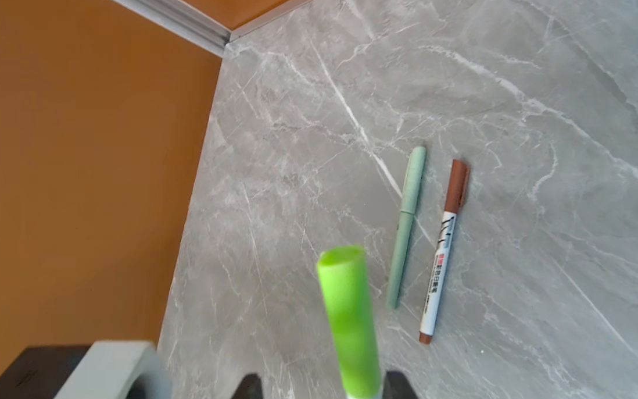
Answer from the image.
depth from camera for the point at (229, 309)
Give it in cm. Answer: It's about 53.4 centimeters away.
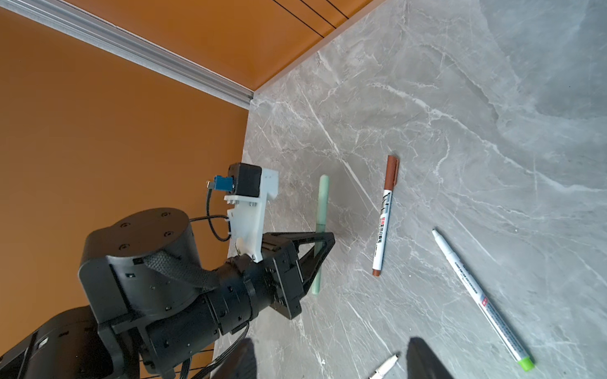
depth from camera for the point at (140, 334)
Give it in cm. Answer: It's about 22.1 centimeters away.
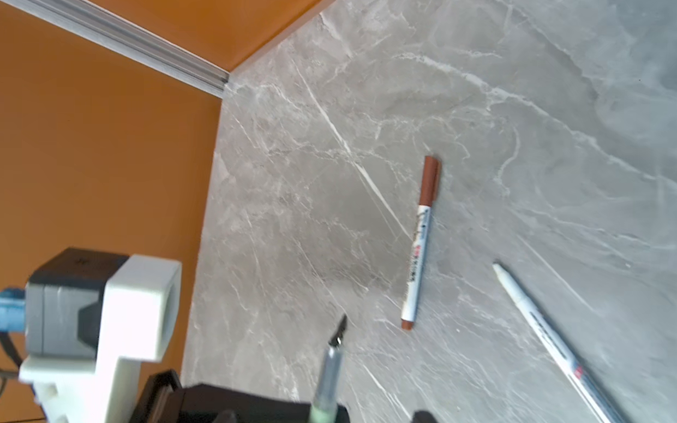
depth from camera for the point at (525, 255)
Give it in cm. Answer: It's about 26.0 centimeters away.
